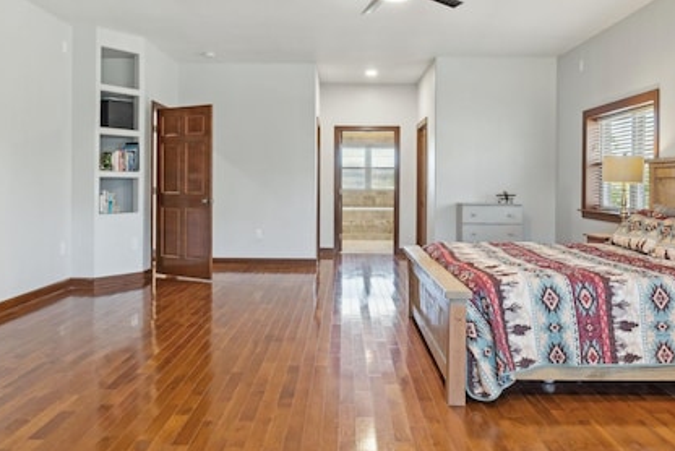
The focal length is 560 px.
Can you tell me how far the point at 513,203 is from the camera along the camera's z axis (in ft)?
21.9

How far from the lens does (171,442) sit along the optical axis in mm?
2508

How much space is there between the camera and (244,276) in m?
6.73

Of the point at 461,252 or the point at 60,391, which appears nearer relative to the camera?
the point at 60,391

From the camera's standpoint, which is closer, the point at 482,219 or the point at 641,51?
the point at 641,51

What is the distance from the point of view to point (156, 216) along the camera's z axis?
21.9 ft

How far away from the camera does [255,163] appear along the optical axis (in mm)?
7306

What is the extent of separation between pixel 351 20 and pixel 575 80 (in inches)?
110

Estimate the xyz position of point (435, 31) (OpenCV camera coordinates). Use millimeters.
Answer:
(994, -1964, 5534)

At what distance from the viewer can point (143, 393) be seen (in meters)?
3.06

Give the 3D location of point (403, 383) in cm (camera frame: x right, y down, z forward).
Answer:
(37, 87, 320)

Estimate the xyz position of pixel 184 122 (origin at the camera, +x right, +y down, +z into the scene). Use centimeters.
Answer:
(-177, -120, 643)

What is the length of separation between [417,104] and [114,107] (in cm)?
447

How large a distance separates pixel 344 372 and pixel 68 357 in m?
1.76

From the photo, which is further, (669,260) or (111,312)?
(111,312)

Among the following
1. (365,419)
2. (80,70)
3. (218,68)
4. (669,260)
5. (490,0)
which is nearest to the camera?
(365,419)

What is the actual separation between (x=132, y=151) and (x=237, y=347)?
3.11 metres

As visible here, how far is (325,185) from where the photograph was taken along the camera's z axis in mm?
8504

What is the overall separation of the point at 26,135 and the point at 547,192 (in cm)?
562

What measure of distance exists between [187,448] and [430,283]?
1658mm

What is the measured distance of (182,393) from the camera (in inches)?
120

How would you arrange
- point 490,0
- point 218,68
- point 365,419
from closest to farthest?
point 365,419 < point 490,0 < point 218,68

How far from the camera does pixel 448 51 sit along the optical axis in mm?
6388
